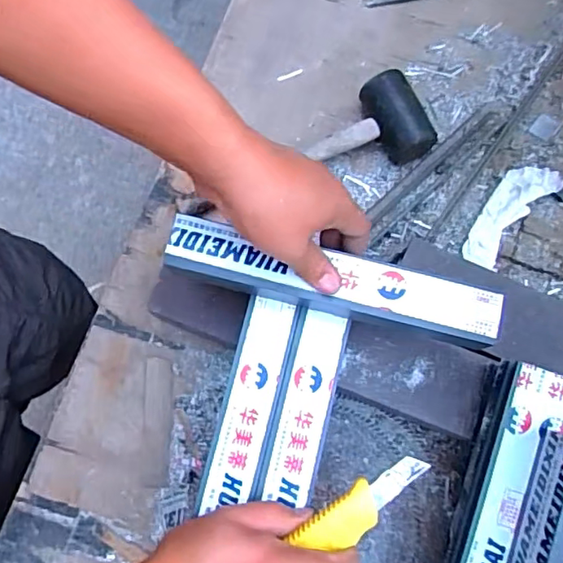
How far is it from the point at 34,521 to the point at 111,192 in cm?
96.8

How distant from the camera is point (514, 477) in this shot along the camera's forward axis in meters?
0.47

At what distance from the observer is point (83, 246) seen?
54.29 inches

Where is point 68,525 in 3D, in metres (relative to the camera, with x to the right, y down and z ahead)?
(-0.220, 0.253, 0.586)

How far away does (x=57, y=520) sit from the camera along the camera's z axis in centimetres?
58.5

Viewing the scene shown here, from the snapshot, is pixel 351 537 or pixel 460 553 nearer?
pixel 351 537

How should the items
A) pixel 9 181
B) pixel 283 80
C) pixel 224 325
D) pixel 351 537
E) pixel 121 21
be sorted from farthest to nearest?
1. pixel 9 181
2. pixel 283 80
3. pixel 224 325
4. pixel 351 537
5. pixel 121 21

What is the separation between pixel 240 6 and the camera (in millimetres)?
721

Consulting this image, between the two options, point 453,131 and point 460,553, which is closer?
point 460,553

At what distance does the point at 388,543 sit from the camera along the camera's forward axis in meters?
0.59

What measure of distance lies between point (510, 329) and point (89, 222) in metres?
1.11

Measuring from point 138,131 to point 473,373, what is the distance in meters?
0.39

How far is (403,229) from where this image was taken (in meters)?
0.67

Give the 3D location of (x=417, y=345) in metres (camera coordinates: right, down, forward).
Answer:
(0.134, 0.063, 0.556)

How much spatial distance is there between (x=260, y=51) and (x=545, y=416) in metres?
0.53

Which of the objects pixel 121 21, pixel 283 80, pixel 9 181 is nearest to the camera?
pixel 121 21

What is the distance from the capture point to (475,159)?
0.69 metres

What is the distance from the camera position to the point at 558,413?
0.48 meters

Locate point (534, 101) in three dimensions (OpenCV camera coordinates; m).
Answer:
(0.315, -0.225, 0.705)

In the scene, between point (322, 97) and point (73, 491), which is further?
point (322, 97)

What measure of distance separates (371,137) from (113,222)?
900 millimetres

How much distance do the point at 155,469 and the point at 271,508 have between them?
0.721 ft

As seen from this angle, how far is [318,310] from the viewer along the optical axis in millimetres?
481
